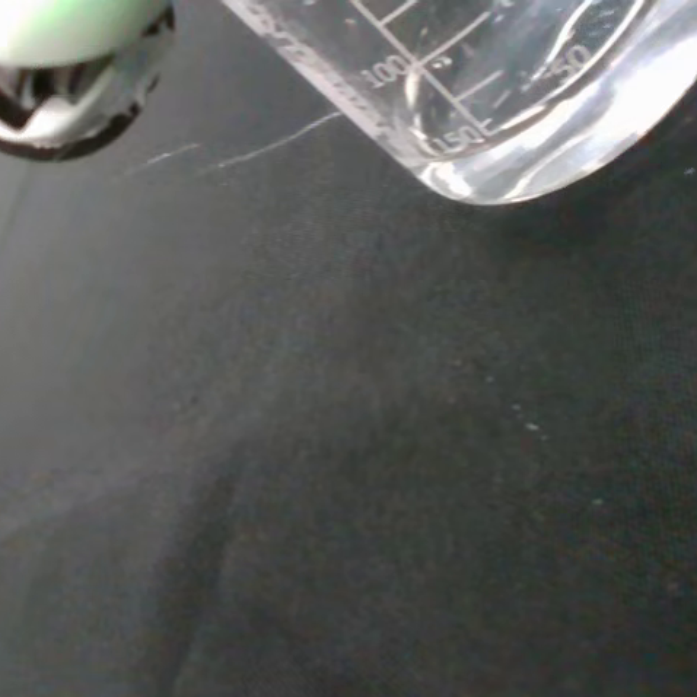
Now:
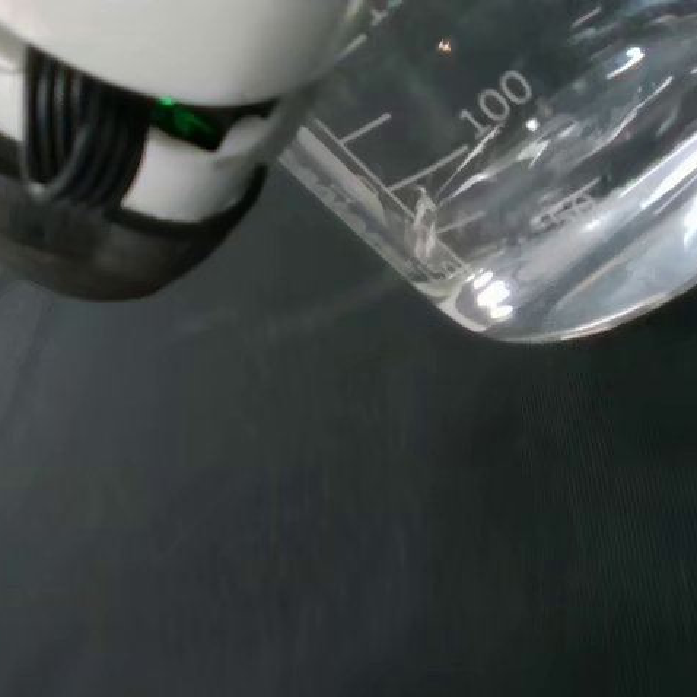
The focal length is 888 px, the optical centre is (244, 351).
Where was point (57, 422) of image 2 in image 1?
[46, 244]
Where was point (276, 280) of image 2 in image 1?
[232, 116]
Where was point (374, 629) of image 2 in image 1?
[259, 419]
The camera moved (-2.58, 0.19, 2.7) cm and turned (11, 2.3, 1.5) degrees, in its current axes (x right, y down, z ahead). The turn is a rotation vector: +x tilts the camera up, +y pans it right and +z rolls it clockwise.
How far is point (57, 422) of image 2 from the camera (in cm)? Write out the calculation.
Same point in image 1: (46, 244)
Lens distortion: small
With the camera's turn undone = (46, 244) rotated by (-11, -2.3, -1.5) degrees = (8, 421)
Parallax in x = 8 - 57 = -49 px
Pixels from centre = 8 - 244 = -236 px
Depth = (focal length × move right - pixels from centre × move ahead) / parallax = (888 × (-2.58) - (-236) × 2.7) / (-49) = (-2291.04 - (-637.2)) / (-49) = -1653.84 / (-49) = 33.8 cm
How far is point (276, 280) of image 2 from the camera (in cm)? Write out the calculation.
Same point in image 1: (232, 116)
Lens distortion: small
With the camera's turn undone = (232, 116) rotated by (-11, -2.3, -1.5) degrees = (193, 292)
Parallax in x = 193 - 276 = -83 px
Pixels from centre = 193 - 244 = -51 px
Depth = (focal length × move right - pixels from centre × move ahead) / parallax = (888 × (-2.58) - (-51) × 2.7) / (-83) = (-2291.04 - (-137.7)) / (-83) = -2153.34 / (-83) = 25.9 cm
